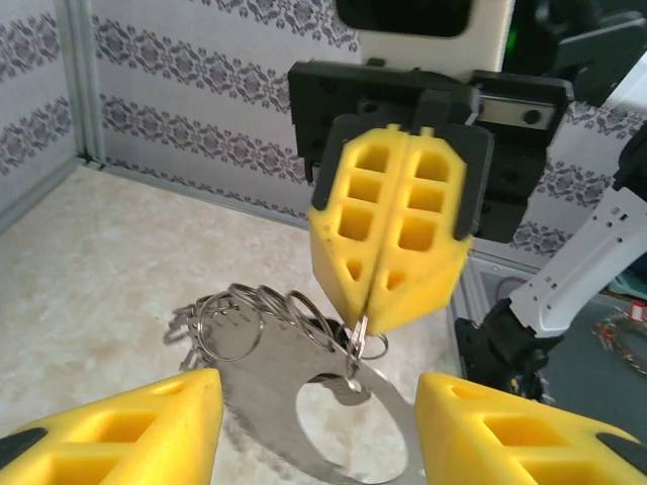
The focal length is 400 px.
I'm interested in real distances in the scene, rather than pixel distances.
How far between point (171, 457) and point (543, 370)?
0.726 meters

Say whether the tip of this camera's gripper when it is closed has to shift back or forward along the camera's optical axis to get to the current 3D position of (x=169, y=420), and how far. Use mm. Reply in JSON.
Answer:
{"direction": "back", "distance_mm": 26}

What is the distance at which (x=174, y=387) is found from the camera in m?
0.082

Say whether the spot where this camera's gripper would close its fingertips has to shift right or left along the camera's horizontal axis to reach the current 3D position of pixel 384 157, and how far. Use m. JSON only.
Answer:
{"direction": "right", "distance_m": 0.022}

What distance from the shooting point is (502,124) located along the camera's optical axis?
5.94 inches

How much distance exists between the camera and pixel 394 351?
60.0cm

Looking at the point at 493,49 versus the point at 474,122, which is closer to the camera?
the point at 493,49

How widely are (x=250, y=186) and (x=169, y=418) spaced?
77.5cm

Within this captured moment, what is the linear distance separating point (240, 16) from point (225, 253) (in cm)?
37.5

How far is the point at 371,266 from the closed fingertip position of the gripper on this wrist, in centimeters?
4.0

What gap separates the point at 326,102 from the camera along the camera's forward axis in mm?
156

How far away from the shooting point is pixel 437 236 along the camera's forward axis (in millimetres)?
117

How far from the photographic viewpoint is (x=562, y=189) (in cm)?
73.9

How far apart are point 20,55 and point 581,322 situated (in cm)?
105.5

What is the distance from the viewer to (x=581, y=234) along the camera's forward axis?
1.483 ft

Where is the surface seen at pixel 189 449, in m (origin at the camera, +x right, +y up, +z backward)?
(-0.024, -0.038, -0.074)

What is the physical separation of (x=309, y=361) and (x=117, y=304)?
1.611ft

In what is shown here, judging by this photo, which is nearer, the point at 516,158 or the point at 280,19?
the point at 516,158

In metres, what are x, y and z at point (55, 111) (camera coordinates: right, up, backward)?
(-0.453, 0.232, -0.681)

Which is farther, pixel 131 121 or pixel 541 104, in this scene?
pixel 131 121

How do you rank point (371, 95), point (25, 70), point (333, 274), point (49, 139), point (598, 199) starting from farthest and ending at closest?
point (598, 199) > point (49, 139) > point (25, 70) > point (371, 95) > point (333, 274)

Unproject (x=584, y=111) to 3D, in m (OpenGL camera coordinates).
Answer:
(0.441, 0.221, -0.647)

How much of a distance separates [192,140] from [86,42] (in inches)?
9.00

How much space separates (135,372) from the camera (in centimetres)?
47.6

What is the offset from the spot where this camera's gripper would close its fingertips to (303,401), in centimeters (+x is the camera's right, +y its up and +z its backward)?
(-1.7, -16.3, -40.9)

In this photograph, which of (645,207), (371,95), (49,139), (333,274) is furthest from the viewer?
(49,139)

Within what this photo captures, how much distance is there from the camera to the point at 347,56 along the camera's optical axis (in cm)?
63.8
